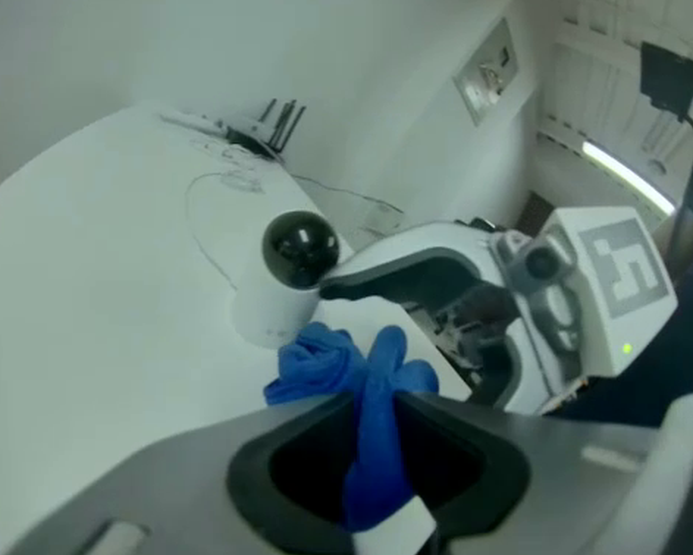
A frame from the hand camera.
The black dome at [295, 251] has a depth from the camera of 151 mm.
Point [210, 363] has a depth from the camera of 151 mm.
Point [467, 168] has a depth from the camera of 1428 mm.
